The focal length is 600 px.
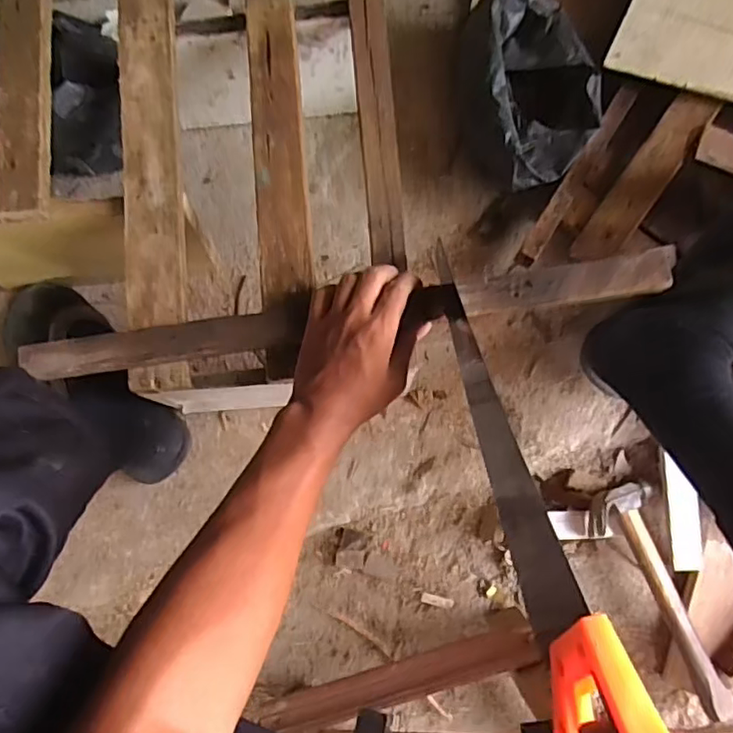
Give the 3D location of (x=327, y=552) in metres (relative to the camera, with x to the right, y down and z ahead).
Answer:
(-0.045, 0.216, 0.681)

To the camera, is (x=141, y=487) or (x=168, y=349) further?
(x=141, y=487)

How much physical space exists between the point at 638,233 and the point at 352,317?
1.306ft

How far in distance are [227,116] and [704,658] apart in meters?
0.79

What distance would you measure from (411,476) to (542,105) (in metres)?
0.44

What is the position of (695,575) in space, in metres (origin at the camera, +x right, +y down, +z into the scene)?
(0.352, 0.225, 0.652)

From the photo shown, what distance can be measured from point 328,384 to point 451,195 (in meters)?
0.37

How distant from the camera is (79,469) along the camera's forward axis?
40.6 centimetres

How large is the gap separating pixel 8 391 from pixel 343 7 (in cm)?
46.6

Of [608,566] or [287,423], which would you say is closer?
[287,423]

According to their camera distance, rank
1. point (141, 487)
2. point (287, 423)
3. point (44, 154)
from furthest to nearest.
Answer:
1. point (141, 487)
2. point (44, 154)
3. point (287, 423)

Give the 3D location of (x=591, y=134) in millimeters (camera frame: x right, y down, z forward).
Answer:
(239, -248, 667)

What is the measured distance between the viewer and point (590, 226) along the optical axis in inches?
26.73

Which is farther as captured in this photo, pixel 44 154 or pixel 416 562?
pixel 416 562

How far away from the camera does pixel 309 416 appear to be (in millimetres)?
437

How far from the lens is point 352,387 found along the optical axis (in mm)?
448

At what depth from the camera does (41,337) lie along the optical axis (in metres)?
0.64

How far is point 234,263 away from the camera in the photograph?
0.71m

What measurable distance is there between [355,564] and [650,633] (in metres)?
0.33

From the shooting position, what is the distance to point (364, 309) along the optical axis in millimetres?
464

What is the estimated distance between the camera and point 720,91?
655 mm

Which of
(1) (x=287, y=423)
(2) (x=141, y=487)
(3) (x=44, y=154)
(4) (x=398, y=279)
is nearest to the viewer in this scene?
(1) (x=287, y=423)

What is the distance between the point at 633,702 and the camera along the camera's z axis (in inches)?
11.33
